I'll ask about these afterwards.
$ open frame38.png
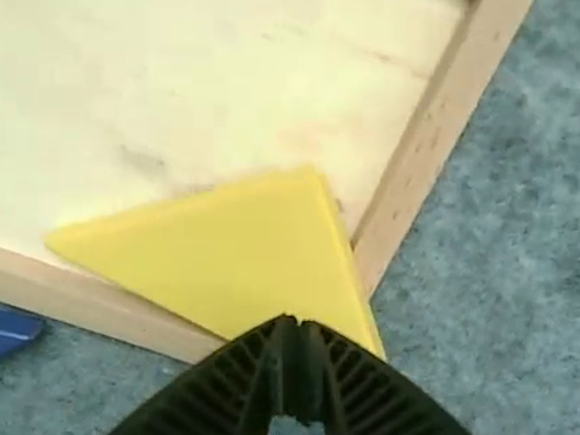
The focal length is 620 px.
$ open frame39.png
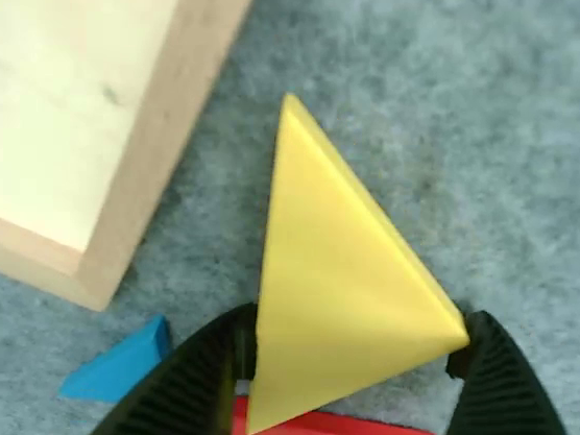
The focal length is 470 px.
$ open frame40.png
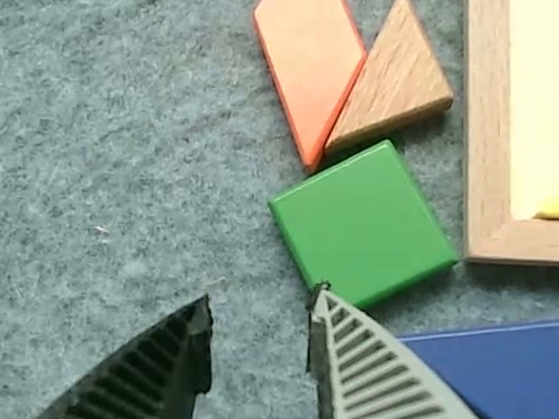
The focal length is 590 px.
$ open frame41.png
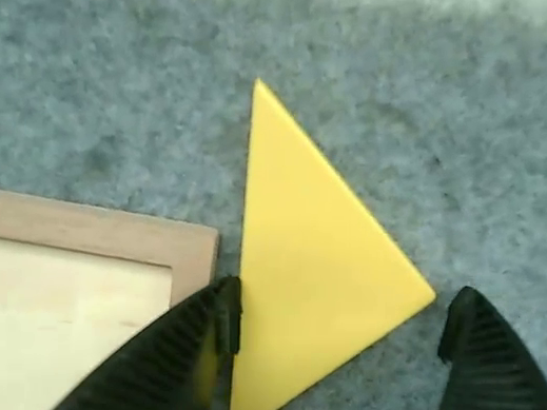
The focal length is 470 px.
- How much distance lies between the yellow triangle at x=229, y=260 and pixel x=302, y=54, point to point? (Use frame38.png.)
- Roughly 51 mm.
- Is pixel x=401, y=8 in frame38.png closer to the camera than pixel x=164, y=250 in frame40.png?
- Yes.
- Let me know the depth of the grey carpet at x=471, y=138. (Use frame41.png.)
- Roughly 118 mm.
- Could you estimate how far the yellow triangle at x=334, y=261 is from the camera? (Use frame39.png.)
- Roughly 95 mm.
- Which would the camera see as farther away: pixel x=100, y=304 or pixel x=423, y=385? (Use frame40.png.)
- Pixel x=100, y=304.
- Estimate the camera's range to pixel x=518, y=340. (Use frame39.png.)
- Roughly 121 mm.
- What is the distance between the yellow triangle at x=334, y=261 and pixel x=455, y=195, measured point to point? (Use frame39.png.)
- Roughly 29 mm.
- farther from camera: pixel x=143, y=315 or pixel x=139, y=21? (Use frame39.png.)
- Pixel x=143, y=315.
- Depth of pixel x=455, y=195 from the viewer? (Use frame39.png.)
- Roughly 97 mm.
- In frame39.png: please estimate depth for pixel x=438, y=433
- Roughly 152 mm.
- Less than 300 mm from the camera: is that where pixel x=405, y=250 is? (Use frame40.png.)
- Yes.
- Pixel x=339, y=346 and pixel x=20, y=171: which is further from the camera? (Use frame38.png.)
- Pixel x=20, y=171.
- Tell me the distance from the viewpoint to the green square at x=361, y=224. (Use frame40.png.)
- Roughly 148 mm.
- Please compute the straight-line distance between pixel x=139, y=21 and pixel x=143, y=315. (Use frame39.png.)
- Roughly 79 mm.
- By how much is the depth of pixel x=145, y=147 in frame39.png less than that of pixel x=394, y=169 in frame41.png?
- 30 mm.
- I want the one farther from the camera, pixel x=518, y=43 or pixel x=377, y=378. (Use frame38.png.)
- Pixel x=518, y=43.
